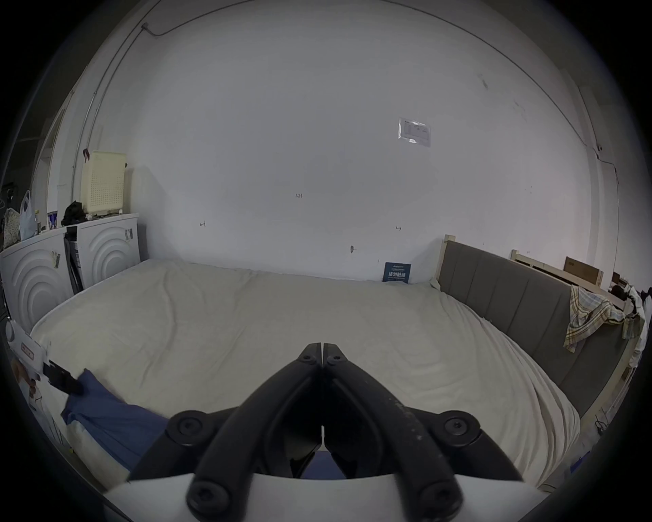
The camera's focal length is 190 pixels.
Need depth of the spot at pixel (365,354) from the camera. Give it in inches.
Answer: 19.7 in
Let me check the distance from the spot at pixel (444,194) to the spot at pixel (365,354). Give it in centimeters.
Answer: 109.8 cm
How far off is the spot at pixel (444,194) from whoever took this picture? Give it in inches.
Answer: 41.2 in
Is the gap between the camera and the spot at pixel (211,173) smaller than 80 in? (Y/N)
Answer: Y
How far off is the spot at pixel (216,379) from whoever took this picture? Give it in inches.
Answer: 13.5 in
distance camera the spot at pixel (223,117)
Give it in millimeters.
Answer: 907 mm
